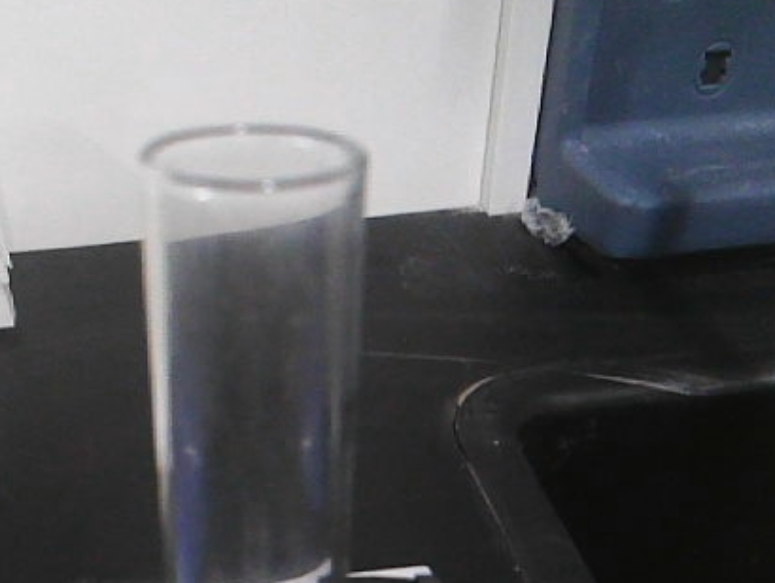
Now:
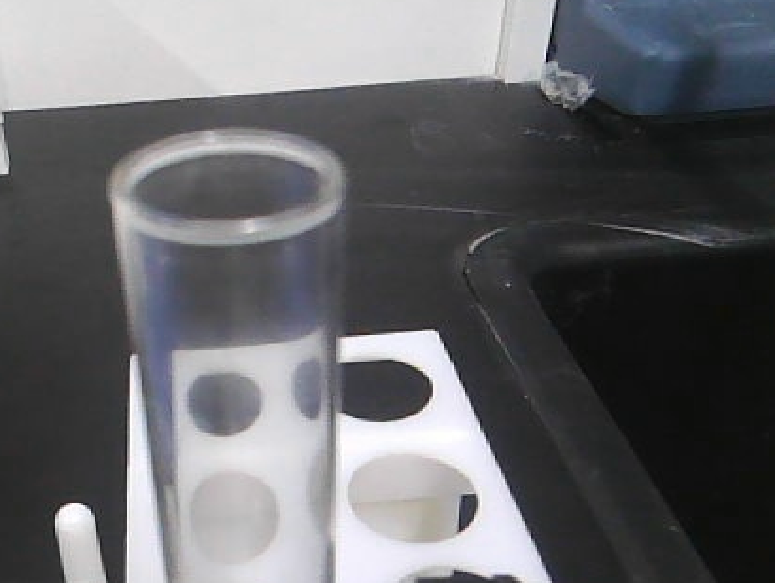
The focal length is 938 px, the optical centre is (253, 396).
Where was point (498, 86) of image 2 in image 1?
[482, 218]
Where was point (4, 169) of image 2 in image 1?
[11, 322]
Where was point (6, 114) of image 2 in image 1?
[12, 259]
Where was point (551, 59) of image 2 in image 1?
[532, 194]
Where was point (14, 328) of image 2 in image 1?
[22, 497]
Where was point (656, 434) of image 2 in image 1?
[648, 565]
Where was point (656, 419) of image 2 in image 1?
[647, 551]
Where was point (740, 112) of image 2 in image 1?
[715, 250]
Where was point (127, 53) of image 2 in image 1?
[127, 197]
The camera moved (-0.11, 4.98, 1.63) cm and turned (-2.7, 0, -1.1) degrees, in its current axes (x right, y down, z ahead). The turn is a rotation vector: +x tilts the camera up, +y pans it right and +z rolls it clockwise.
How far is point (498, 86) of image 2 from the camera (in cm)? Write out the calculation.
In image 1: (482, 218)
Lens distortion: small
Without the rotation = (482, 218) rotated by (2.7, 0, 1.1) degrees = (488, 176)
Shift in y = 176 - 86 = 90 px
Pixels from centre = 176 - 396 = -220 px
Depth = (focal length · move down - pixels from centre · move ahead) / shift = (938 · 4.98 - (-220) · 1.63) / 90 = (4671.24 - (-358.6)) / 90 = 5029.84 / 90 = 55.9 cm
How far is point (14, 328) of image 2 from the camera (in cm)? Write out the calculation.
In image 1: (22, 497)
Lens distortion: small
Without the rotation = (22, 497) rotated by (2.7, 0, 1.1) degrees = (21, 448)
Shift in y = 448 - 328 = 120 px
Pixels from centre = 448 - 396 = 52 px
Depth = (focal length · move down - pixels from centre · move ahead) / shift = (938 · 4.98 - 52 · 1.63) / 120 = (4671.24 - 84.76) / 120 = 4586.48 / 120 = 38.2 cm
